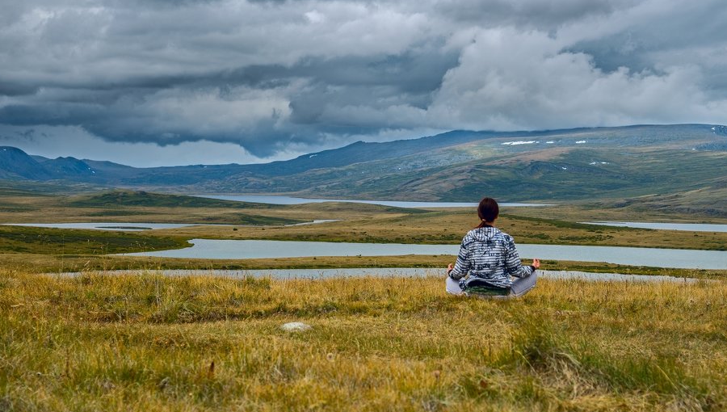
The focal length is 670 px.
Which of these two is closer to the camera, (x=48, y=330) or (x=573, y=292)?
(x=48, y=330)

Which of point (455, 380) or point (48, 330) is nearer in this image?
point (455, 380)

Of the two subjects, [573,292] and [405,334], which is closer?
[405,334]

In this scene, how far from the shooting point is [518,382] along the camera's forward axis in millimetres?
8661

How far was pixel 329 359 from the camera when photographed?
9.91m

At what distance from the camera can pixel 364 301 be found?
17.3 metres

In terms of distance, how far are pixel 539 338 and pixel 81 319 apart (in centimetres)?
993

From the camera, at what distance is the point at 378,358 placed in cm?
1041

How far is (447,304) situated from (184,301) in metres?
6.34

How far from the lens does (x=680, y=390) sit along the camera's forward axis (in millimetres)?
8236

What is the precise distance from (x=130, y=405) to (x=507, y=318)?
27.2 ft

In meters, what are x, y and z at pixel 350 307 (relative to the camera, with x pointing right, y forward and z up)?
(-0.30, 16.69, -2.49)

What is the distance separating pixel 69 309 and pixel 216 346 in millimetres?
6373

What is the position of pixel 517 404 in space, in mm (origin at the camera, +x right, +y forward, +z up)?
(1778, 7816, -2287)

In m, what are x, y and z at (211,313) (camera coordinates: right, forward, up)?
(-3.55, 15.94, -2.52)

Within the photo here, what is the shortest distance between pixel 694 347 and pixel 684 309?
4881 mm

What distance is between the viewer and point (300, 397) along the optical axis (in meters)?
7.99

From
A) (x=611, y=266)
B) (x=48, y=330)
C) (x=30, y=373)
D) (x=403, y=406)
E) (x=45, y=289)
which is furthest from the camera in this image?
(x=611, y=266)

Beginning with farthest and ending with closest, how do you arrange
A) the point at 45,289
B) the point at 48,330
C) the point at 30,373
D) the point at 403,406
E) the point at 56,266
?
the point at 56,266 > the point at 45,289 > the point at 48,330 > the point at 30,373 > the point at 403,406

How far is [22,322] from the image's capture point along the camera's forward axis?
42.3ft

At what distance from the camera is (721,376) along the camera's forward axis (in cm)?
912

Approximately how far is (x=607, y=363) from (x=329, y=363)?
3.81 metres

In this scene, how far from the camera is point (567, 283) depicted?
21873mm
